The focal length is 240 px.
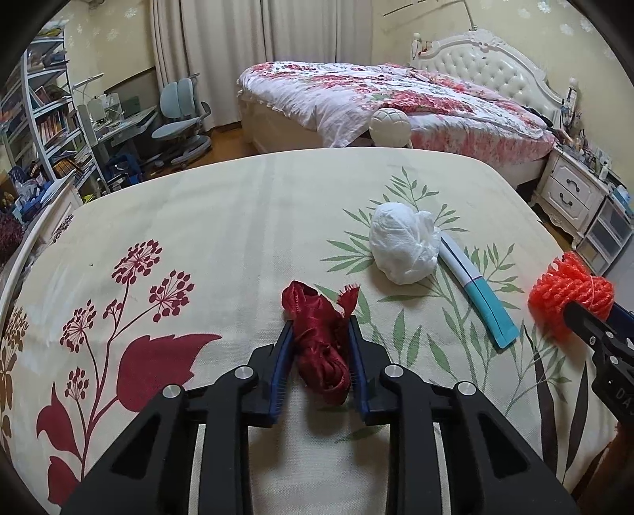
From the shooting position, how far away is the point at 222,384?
68 mm

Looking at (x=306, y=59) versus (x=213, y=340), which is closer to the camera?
(x=213, y=340)

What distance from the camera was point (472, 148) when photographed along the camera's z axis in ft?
2.06

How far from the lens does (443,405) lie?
0.199ft

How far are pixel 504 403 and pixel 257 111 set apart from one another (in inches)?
63.70

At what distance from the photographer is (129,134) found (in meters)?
1.22

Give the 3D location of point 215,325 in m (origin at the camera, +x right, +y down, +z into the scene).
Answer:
(-0.062, 0.036, 0.135)

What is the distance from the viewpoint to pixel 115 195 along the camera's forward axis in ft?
0.89

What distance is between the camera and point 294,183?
234 millimetres

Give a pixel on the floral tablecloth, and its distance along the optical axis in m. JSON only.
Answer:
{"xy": [222, 238], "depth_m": 0.185}

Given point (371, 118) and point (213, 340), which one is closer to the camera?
point (213, 340)

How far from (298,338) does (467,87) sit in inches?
76.55

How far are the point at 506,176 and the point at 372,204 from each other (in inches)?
46.35

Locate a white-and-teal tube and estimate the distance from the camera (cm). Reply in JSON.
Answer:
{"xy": [478, 289], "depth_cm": 13.4}

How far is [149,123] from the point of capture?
1.40 metres

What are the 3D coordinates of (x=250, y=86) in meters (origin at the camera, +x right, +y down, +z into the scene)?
(-0.413, -1.098, 1.142)

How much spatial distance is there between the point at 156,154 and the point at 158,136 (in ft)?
1.86

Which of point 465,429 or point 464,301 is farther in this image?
point 464,301

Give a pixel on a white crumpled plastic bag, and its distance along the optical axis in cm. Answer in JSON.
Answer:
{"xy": [404, 242], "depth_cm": 12.9}

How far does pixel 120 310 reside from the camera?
0.14 meters
